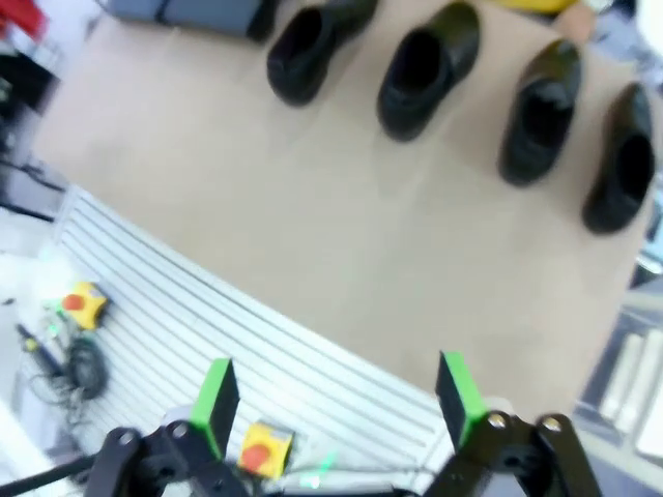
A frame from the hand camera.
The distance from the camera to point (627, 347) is 96.9 centimetres.
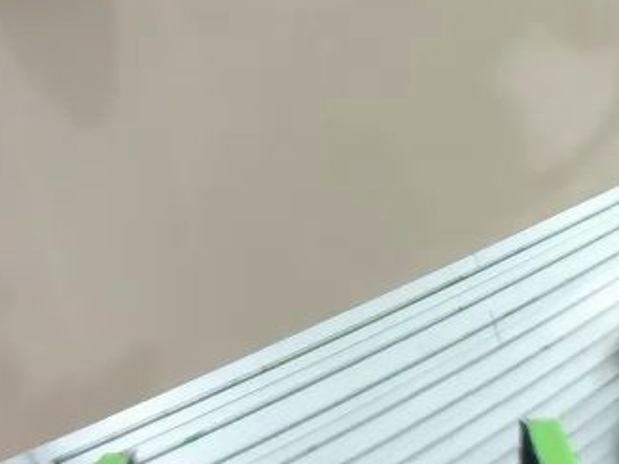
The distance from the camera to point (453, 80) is 55.6 centimetres.
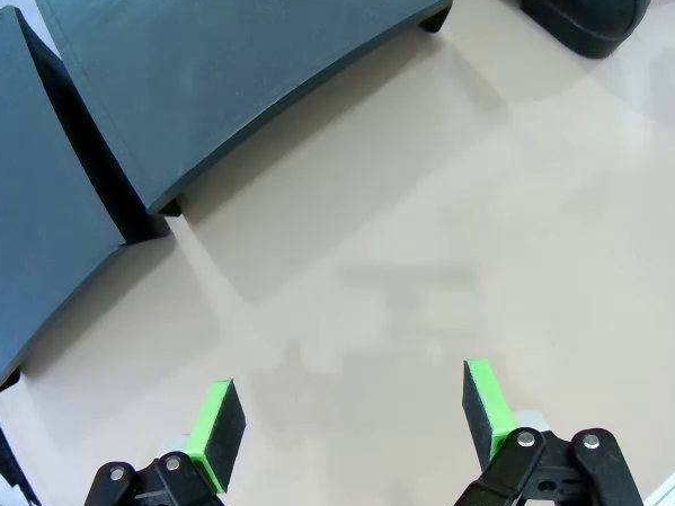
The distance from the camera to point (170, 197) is 21.4 centimetres.
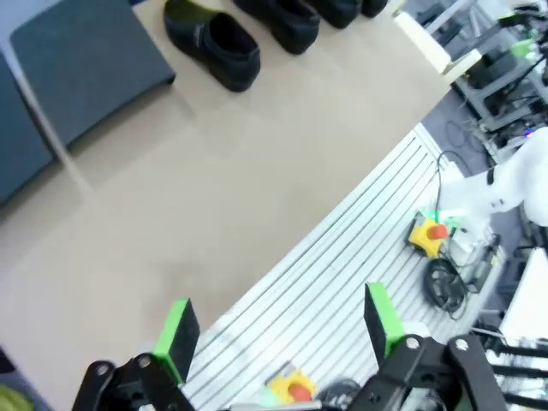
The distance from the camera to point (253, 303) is 62.0 centimetres.
